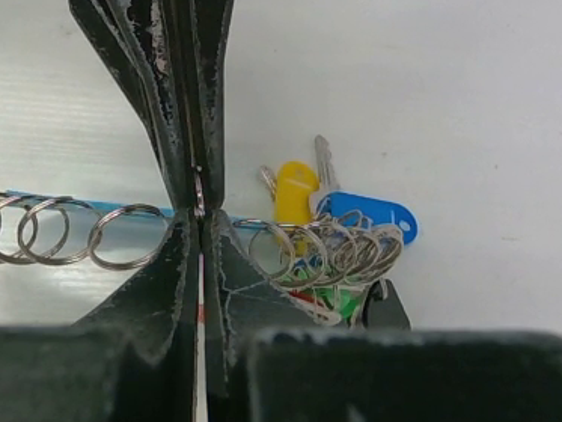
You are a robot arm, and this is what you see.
Could you work out how far sideways the hand has to go to line up with the black-tagged key at pixel (x=383, y=311)?
[a] 7.7 cm left [b] 7.7 cm right
-> b
Estimate how much forward motion is left before the fingertips come level with the black-tagged key at pixel (x=383, y=311). (in centimeters)
-> 2.7 cm.
